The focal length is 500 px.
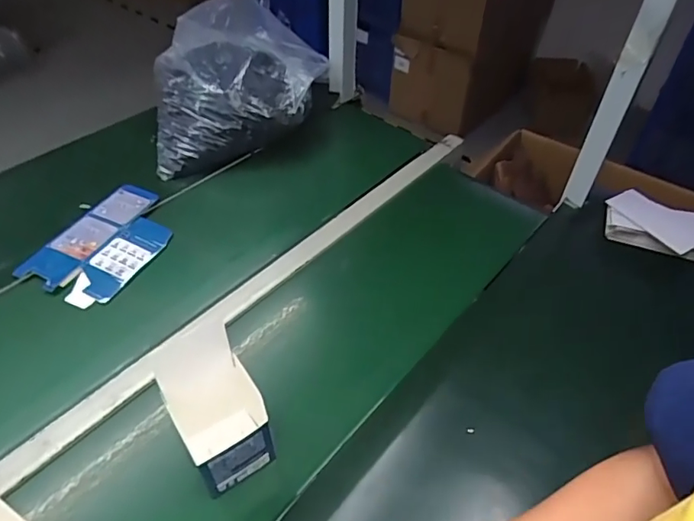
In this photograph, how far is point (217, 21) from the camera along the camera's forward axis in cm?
100.4

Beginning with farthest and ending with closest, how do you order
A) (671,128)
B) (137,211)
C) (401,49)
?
(401,49) > (671,128) > (137,211)

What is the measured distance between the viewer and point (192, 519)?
0.558 m

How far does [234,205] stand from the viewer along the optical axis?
0.968 m

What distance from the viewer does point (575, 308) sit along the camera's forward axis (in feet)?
2.578

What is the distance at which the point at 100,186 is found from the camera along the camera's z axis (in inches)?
42.21

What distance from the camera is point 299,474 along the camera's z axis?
60.2 centimetres

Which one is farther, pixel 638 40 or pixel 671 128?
pixel 671 128

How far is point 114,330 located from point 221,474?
31.7cm

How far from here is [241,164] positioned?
39.06 inches

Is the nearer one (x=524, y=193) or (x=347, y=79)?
(x=347, y=79)

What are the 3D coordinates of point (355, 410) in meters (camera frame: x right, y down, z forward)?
(0.011, 0.197, 0.661)

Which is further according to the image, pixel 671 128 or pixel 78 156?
pixel 671 128

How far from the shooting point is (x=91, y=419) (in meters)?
0.628

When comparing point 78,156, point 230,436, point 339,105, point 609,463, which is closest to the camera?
point 609,463

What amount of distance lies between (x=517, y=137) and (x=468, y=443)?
1103mm

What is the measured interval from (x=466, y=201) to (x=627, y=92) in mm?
331

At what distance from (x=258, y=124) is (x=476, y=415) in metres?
0.630

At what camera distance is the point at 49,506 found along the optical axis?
549 mm

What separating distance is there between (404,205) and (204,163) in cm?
38.2

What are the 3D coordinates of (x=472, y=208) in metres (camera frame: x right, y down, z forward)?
(0.249, -0.103, 0.987)

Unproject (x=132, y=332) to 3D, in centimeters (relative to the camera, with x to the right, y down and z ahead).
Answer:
(-32.0, 10.8, 76.8)

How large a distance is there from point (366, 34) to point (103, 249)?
72.46 inches
